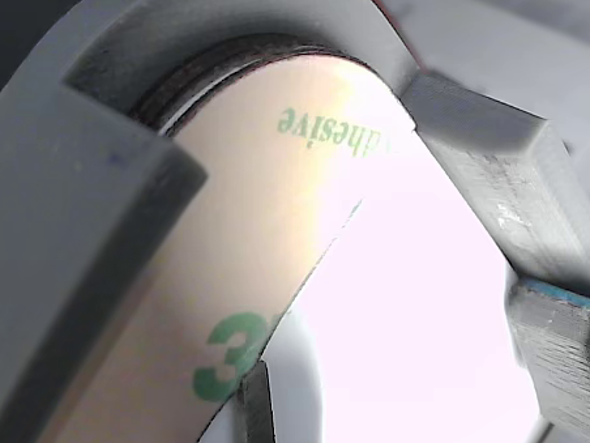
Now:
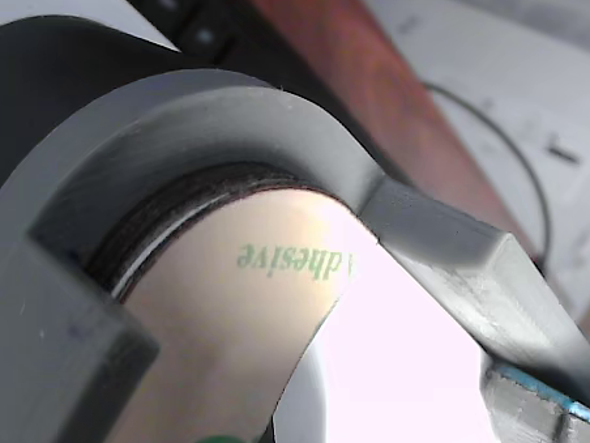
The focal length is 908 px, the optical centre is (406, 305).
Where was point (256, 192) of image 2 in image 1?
[301, 55]
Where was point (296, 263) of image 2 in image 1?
[336, 136]
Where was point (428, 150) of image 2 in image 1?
hidden
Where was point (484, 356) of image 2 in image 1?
[510, 271]
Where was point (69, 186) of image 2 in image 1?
[111, 35]
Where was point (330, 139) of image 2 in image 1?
[370, 23]
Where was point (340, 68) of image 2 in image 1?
hidden
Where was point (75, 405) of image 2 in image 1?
[112, 231]
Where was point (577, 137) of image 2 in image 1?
[569, 127]
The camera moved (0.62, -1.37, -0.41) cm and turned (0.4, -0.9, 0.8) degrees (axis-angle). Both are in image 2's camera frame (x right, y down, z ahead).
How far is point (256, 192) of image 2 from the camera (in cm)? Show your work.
Same point in image 1: (301, 55)
Lens distortion: too large to triangulate
Depth by eye ≈ 9.7 cm
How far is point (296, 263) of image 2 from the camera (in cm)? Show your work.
Same point in image 1: (336, 136)
Lens distortion: small
Corrected for the turn = (336, 136) rotated by (-0.4, 0.9, -0.8) degrees = (348, 144)
Disparity in y = 144 − 263 = -119 px
Pixels from centre = 144 − 305 = -161 px
Depth = (focal length × move down − pixels from centre × move ahead) ÷ disparity = (908 × (-1.37) − (-161) × (-0.41)) ÷ (-119) = (-1243.96 − 66.01) ÷ (-119) = -1309.97 ÷ (-119) = 11.0 cm
